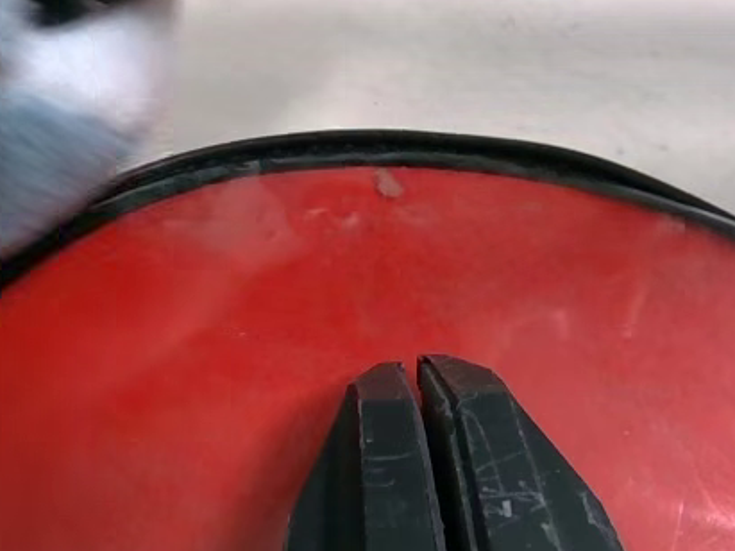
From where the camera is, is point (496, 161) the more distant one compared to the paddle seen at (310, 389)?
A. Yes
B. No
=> A.
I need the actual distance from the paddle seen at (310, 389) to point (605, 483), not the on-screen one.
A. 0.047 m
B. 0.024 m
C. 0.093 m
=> A.
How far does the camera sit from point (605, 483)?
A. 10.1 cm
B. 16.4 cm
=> A.
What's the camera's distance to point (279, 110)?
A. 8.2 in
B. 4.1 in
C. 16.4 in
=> A.
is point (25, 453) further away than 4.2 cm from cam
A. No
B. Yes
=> B.
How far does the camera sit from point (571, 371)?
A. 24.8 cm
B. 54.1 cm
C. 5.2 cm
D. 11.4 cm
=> D.
